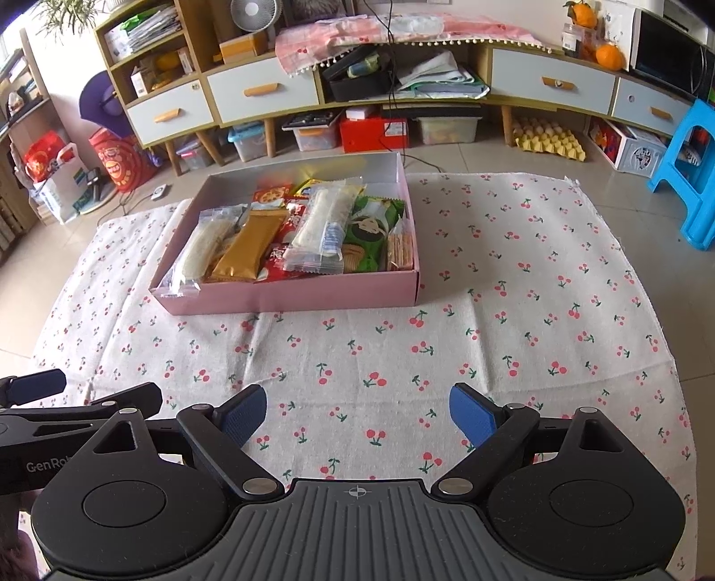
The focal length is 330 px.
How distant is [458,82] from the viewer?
0.82 meters

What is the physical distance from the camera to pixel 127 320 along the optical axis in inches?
12.55

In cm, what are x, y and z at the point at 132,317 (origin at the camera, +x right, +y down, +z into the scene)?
(-26.0, 1.1, 32.0)

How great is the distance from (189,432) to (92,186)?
187.1 cm

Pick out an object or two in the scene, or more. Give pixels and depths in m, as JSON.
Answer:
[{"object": "green packet", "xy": [369, 235], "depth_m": 0.285}]

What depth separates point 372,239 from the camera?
0.28 metres

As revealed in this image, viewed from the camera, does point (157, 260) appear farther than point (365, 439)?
Yes

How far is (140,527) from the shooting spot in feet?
0.12

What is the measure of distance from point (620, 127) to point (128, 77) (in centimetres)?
186.8

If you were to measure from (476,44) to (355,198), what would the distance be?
959 mm

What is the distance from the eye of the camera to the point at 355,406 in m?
0.24

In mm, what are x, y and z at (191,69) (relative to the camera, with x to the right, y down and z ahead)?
(-630, -893, 897)

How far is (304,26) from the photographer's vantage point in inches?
31.06

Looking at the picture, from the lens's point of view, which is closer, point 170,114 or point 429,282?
point 429,282

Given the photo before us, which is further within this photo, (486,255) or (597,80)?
(597,80)

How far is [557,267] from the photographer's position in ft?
0.97

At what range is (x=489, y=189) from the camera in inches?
14.85
